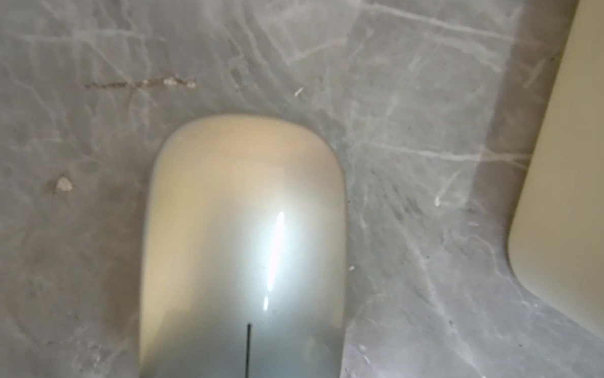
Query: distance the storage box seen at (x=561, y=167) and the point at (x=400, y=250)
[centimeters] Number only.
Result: 5.2
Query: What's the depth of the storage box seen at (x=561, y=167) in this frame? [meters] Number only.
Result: 0.112
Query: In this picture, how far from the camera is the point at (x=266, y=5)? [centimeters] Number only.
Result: 10.5
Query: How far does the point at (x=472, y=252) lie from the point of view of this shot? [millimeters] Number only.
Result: 126
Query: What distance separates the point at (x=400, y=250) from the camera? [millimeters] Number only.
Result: 119
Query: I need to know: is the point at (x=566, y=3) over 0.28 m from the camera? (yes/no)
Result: No.
